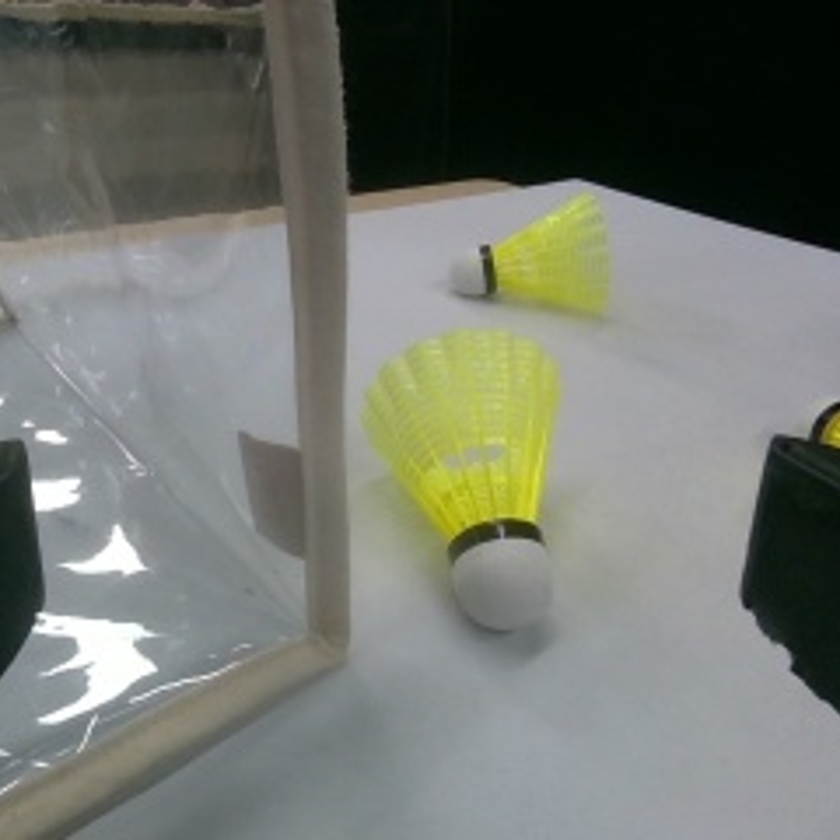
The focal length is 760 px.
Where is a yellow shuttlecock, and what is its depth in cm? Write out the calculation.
Position in the image: (467, 393)
Edges: (453, 584), (463, 329)
Span in pixels = √((463 − 453)² + (584 − 329)²) = 255 px
Physical span ≈ 7.5 cm
Depth = focal length × physical span ÷ span in pixels = 760 × 7.5 ÷ 255 = 22.4 cm
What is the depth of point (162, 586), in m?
0.209
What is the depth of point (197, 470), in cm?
26.0
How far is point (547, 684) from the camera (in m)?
0.191
